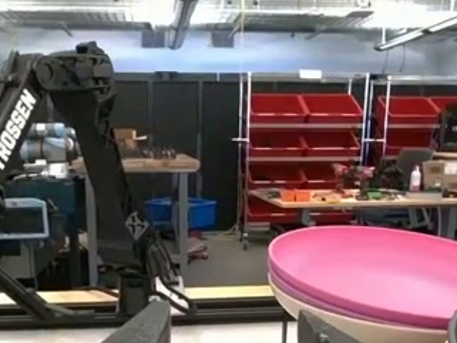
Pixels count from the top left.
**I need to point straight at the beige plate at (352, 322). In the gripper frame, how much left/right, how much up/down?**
Right by 97 millimeters; down by 98 millimeters

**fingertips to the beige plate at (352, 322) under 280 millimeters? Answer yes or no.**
Yes

